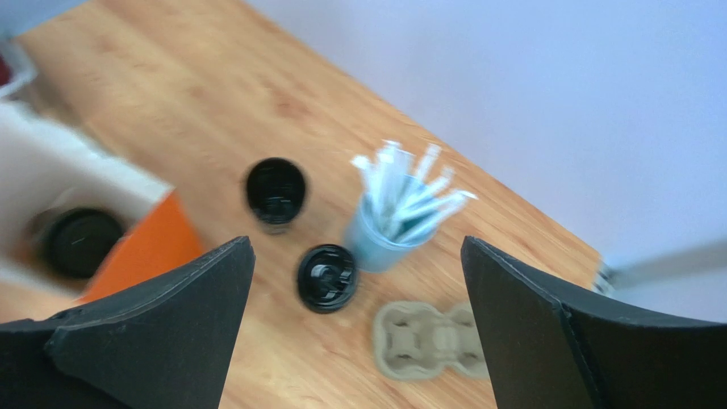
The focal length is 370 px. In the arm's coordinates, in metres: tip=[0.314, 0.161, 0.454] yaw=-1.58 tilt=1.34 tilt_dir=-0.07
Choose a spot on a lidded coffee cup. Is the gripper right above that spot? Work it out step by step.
Lidded coffee cup: at (81, 243)
Spot straight below the gripper: (287, 341)
Error right in the image ~ -0.257 m
Error up in the image ~ 0.093 m
Image right, in the arm's axes = (cos(yaw), sin(yaw)) = (cos(-1.58), sin(-1.58)) = (-0.009, -1.000)
Image up, in the arm's axes = (-sin(yaw), cos(yaw)) = (1.000, -0.009)
Move = error right * image right + error up * image up = -0.257 * (-0.009, -1.000) + 0.093 * (1.000, -0.009) = (0.095, 0.256) m
New position = tip + move = (0.314, 0.161) + (0.095, 0.256) = (0.409, 0.417) m
Distance to move = sqrt(0.095**2 + 0.256**2) = 0.273 m
Lined up (within 0.02 m)? 0.273 >= 0.02, so no
